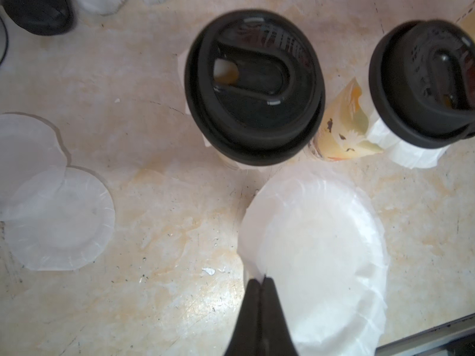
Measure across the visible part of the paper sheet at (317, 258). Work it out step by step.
Real size ≈ 7.4 cm
Edges: (241, 258), (388, 258)
Size in pixels = 388 − 241 = 147 px
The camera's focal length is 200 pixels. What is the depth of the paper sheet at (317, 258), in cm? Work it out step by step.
Distance = focal length × real size / size in pixels = 200 × 7.4 / 147 = 10.1 cm
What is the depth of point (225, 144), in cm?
11.6
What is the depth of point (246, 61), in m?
0.113
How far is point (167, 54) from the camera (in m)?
0.287
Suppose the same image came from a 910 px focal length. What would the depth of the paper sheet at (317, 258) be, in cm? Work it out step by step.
Distance = focal length × real size / size in pixels = 910 × 7.4 / 147 = 45.8 cm
